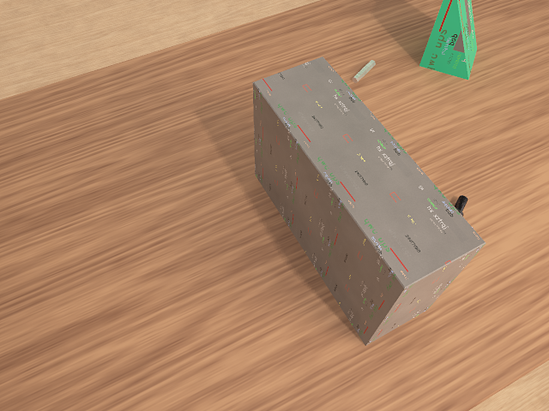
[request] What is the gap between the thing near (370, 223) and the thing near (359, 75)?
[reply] around 13 centimeters
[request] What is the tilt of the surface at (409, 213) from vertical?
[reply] around 90 deg
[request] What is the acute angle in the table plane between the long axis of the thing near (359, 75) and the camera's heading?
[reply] around 37 deg
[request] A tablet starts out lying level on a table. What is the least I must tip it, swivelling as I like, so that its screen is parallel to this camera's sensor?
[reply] around 32 deg
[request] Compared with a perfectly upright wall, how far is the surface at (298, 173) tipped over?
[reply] around 0 deg
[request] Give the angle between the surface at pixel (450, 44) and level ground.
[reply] around 90 deg
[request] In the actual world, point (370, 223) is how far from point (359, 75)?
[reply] around 33 centimeters
